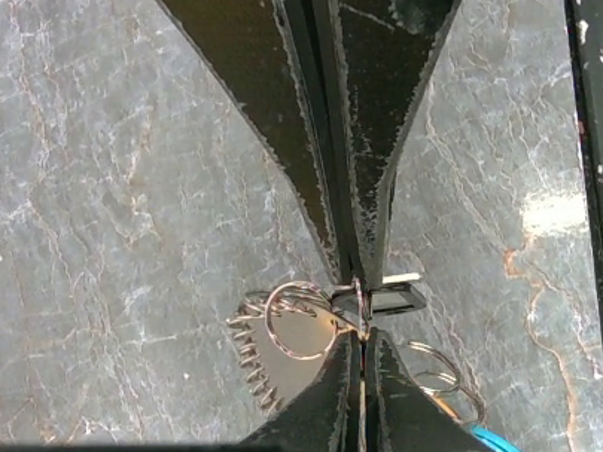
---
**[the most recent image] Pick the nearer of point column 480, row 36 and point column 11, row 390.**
Point column 480, row 36

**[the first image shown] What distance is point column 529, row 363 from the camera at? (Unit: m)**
Around 0.264 m

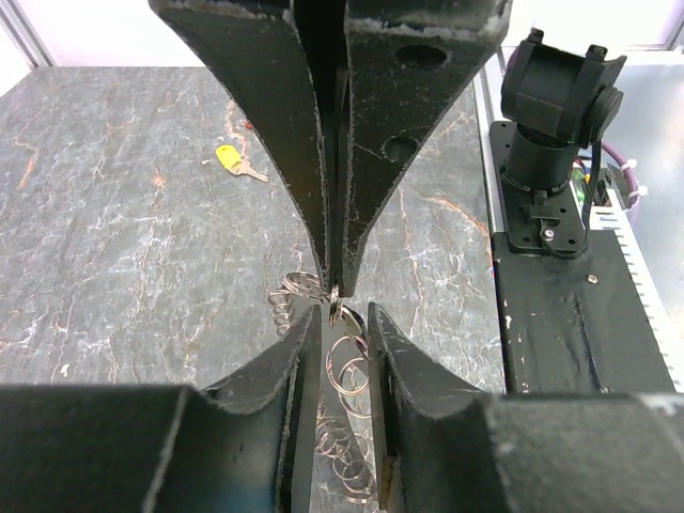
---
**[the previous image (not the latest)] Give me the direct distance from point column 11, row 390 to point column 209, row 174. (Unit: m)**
Around 0.178 m

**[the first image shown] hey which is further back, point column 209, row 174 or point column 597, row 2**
Point column 209, row 174

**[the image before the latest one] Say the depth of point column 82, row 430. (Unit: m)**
Around 0.343 m

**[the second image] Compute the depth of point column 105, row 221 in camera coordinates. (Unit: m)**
Around 0.445 m

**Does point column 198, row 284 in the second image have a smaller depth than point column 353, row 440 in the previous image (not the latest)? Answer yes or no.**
No

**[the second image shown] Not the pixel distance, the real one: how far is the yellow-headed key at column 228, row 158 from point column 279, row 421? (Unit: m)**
Around 0.465 m

